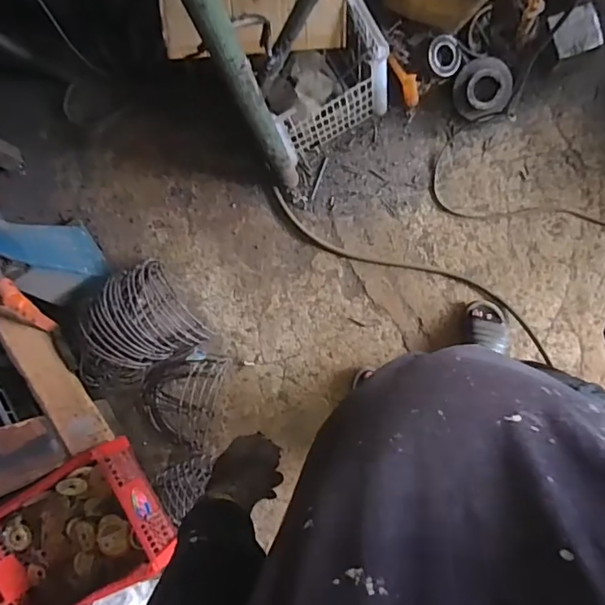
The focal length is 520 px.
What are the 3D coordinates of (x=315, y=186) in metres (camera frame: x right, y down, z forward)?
(0.032, -0.298, 1.371)

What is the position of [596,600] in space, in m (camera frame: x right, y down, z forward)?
(0.112, 0.114, 0.191)

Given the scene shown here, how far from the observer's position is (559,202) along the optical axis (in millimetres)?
1279

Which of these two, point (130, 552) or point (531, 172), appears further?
point (531, 172)

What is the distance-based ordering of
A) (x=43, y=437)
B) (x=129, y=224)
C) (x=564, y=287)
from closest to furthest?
1. (x=43, y=437)
2. (x=564, y=287)
3. (x=129, y=224)

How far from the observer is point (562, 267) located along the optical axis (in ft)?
4.167

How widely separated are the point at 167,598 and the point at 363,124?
1.200 m

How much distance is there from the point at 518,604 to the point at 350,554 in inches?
3.13

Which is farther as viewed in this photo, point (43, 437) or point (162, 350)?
point (162, 350)

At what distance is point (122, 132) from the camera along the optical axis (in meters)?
1.436

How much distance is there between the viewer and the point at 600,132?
1276 millimetres

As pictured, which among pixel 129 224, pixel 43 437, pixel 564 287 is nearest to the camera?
pixel 43 437

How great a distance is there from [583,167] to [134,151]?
1.151m

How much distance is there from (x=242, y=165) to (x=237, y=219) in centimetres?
14.1

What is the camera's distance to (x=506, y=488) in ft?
0.865

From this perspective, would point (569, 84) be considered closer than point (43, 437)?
No

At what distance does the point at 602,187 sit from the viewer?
1.270 meters

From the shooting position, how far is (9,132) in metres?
1.464

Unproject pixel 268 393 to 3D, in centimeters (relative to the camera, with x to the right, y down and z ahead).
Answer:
(-9.0, 24.6, 135.3)

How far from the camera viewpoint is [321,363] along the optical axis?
1.348 m

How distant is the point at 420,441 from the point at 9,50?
5.092 ft

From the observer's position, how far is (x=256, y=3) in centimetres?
112.1

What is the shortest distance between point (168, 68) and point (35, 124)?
43.6 centimetres
